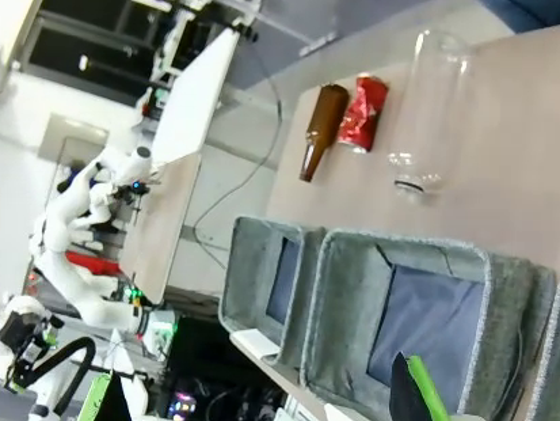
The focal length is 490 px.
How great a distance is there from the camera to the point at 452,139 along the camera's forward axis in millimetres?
647

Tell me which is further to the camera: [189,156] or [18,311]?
[189,156]

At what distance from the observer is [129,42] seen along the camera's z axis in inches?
224.15

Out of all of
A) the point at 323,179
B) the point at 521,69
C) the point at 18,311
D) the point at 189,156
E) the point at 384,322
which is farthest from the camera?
the point at 189,156

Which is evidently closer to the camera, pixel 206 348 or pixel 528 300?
pixel 528 300

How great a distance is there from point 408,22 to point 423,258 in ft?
6.607

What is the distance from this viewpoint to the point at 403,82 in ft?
2.592

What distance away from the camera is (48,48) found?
524.6 centimetres

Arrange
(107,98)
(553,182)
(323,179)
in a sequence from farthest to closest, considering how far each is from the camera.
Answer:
(107,98), (323,179), (553,182)

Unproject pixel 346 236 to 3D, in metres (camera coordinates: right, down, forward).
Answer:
(0.085, 0.033, 0.632)

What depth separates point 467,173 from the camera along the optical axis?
1.991ft

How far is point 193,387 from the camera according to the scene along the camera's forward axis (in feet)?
6.647

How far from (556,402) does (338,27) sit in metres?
2.960

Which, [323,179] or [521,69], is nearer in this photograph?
[521,69]

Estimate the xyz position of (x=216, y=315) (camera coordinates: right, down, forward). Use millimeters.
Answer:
(-272, 449, 2079)

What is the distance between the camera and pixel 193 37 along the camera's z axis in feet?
16.264

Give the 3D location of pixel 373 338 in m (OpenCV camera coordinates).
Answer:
(0.130, 0.173, 0.654)

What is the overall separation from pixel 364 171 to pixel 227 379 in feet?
4.669

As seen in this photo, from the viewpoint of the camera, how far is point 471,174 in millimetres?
598

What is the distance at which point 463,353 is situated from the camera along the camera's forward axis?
51.7 centimetres

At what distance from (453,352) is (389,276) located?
156 mm

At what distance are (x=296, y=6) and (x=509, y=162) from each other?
137.92 inches

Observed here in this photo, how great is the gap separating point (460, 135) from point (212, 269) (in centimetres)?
232.2
